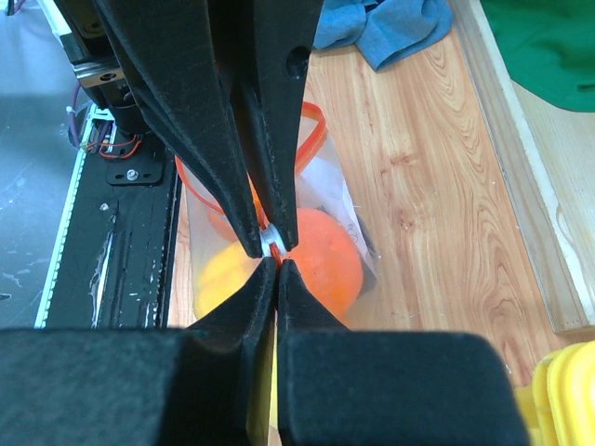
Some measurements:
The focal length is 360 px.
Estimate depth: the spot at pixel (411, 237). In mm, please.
The depth is 426 mm.
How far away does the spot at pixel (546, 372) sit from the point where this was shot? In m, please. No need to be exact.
It's roughly 0.16 m from the lens.
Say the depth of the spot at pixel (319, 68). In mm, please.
Somewhere near 543 mm.
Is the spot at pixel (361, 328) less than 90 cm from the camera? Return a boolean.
true
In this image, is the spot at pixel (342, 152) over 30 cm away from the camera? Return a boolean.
true
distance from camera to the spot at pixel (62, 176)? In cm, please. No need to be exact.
Close to 46 cm.
